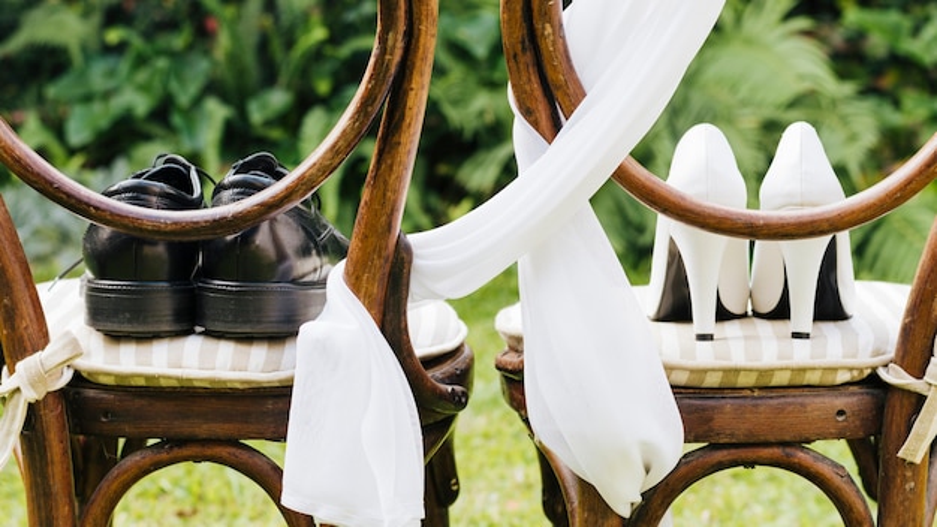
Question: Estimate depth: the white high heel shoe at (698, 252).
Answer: Approx. 133.8 centimeters

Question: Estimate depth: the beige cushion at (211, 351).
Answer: Approx. 134.5 centimeters

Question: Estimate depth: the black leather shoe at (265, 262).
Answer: Approx. 134.5 centimeters

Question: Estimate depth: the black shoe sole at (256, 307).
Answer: Approx. 134.0 centimeters

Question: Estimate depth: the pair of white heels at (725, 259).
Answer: Approx. 136.9 centimeters

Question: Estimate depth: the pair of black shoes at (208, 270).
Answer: Approx. 136.3 centimeters

